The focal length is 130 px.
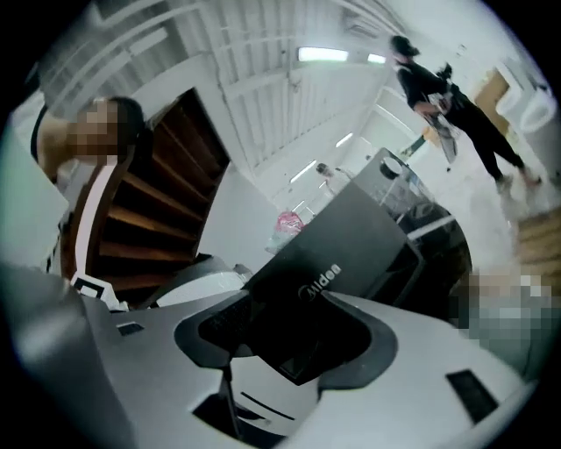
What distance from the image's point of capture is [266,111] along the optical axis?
5.840 ft

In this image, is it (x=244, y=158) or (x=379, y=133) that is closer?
(x=244, y=158)

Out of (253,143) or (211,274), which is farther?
(253,143)

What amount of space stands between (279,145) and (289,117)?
2.159 ft

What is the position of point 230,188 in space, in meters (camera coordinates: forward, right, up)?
(1.959, -0.828, 0.560)

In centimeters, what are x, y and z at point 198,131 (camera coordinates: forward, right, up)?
(125.3, -104.3, 114.7)

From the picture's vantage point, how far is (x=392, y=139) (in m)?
3.919

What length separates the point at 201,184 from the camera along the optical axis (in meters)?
1.604

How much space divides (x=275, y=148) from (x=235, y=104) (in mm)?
1459

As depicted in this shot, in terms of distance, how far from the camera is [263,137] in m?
2.221

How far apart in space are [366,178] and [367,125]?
6.717 m

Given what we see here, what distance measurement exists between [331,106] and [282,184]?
277.2cm

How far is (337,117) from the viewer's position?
3316 mm

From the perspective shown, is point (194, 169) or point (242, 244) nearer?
point (194, 169)

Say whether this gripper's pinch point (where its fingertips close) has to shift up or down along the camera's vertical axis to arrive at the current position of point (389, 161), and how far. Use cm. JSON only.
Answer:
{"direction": "up", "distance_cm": 24.4}

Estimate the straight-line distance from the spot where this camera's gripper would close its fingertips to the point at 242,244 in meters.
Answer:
1.777

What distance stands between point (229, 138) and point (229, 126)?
16.0 centimetres

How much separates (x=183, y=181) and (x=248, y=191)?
94.9 centimetres

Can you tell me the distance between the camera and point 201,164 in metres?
1.512

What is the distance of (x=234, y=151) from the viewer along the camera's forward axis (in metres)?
1.741

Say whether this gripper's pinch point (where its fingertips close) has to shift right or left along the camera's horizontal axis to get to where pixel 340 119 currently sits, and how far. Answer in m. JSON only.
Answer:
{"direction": "right", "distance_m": 1.886}

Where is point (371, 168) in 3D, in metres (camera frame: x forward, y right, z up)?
(0.323, 0.251, 0.160)

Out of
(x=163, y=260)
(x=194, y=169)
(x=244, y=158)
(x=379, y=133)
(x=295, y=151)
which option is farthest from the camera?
(x=379, y=133)

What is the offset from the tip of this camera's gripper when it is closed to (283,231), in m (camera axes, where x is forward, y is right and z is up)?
(0.521, 0.006, 0.022)

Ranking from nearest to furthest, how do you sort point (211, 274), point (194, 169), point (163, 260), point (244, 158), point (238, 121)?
point (211, 274) → point (163, 260) → point (194, 169) → point (238, 121) → point (244, 158)

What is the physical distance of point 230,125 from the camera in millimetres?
1370

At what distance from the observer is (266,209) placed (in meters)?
1.944
